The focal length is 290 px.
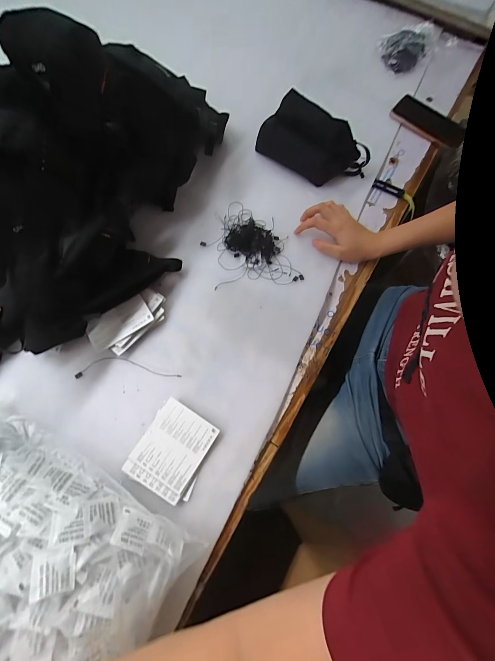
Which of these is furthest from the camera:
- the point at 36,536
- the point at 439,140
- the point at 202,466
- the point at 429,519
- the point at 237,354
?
the point at 439,140

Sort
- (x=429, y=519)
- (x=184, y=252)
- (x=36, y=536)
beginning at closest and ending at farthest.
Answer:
(x=429, y=519) < (x=36, y=536) < (x=184, y=252)

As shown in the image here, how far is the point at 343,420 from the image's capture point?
504mm

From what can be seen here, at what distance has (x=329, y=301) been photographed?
51.4 cm

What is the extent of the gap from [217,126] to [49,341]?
1.617 feet

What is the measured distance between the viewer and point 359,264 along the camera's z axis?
544 millimetres

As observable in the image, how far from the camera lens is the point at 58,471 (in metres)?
0.373

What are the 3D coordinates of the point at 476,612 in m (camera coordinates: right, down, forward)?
(0.112, 0.138, 0.143)

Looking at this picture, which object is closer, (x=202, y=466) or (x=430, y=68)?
(x=202, y=466)

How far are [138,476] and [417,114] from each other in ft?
3.070

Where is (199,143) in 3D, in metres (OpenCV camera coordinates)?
(-0.087, -0.340, 0.533)

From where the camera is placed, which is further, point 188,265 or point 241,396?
point 188,265

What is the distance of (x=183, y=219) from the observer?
549 millimetres

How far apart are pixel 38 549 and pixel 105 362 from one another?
23.7cm

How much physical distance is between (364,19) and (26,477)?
1.261 metres

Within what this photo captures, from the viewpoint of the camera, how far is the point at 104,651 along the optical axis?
299mm

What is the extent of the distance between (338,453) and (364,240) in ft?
1.199

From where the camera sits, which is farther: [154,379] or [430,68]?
[430,68]

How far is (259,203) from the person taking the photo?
0.577 metres

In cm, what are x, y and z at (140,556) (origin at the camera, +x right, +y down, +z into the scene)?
(-12.2, 25.8, 33.5)

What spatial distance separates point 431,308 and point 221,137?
0.531 m

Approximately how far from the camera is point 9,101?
31.7 centimetres

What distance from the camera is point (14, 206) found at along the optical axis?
391mm
